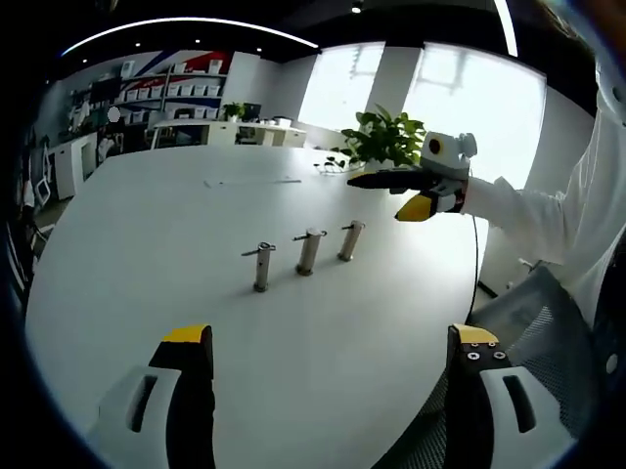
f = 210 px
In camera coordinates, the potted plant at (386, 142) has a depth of 78.7 centimeters.
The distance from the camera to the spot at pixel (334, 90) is 308.4 centimeters.
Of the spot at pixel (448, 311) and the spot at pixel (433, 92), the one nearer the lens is the spot at pixel (448, 311).
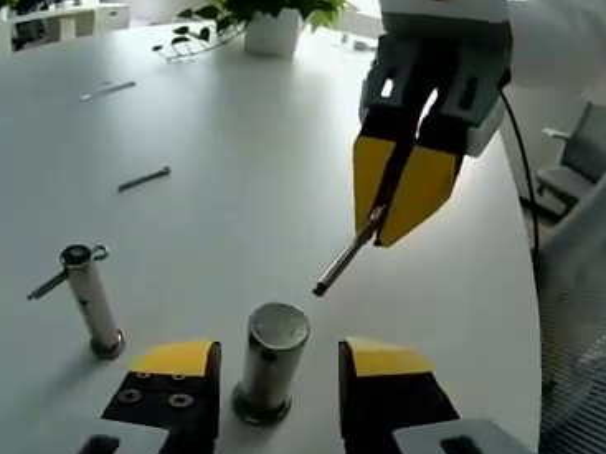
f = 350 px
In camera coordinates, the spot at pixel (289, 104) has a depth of 48.9 centimeters.
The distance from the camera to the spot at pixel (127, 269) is 19.3 centimeters.
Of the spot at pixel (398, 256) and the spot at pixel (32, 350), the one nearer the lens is the spot at pixel (32, 350).
